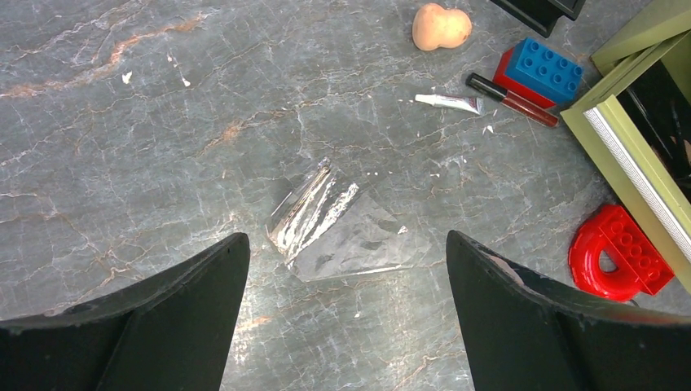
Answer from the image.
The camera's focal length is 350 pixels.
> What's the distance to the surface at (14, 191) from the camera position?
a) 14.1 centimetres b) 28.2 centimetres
b)
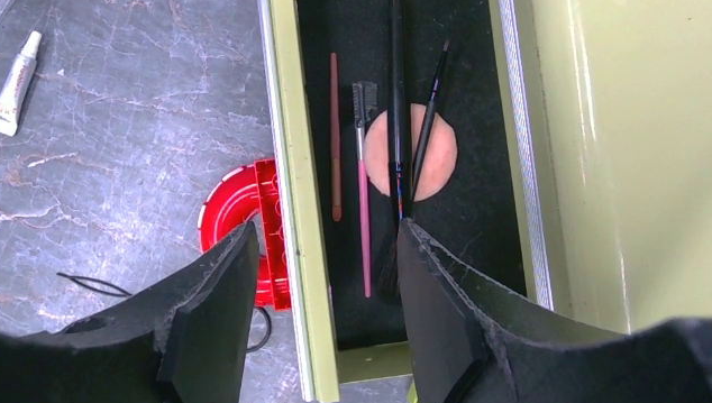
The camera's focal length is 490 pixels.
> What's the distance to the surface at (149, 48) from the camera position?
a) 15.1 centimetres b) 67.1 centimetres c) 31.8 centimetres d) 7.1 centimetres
c)
